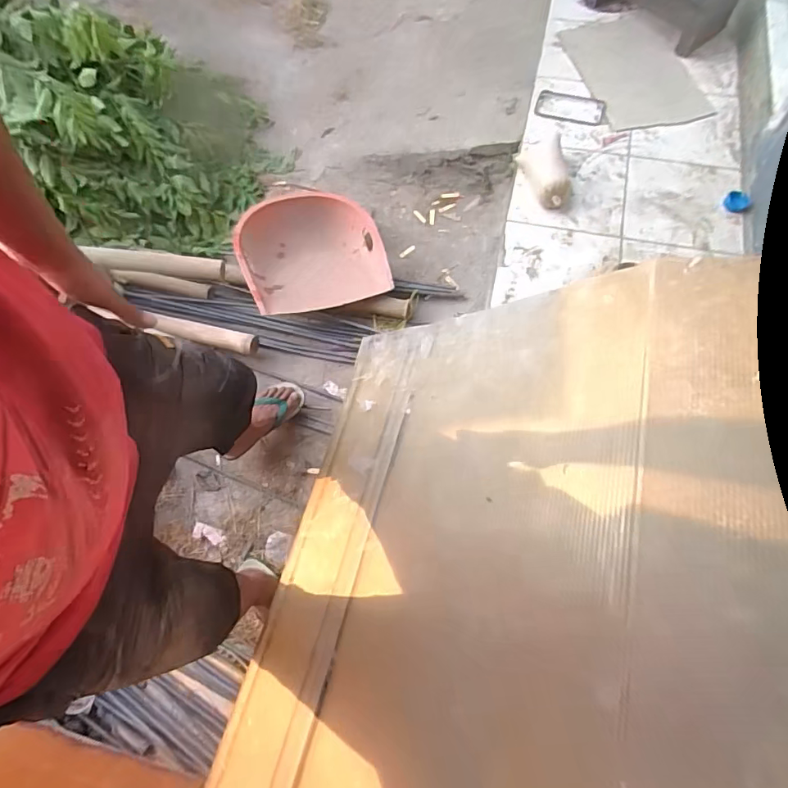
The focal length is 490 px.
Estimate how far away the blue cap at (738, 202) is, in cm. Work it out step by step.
Opposite edges: (722, 202), (751, 202)
Physical size ≈ 7.8 cm
Size in the image = 751 - 722 = 29 px
Distance = focal length · physical size / size in the image = 490 · 7.8 / 29 = 131.8 cm
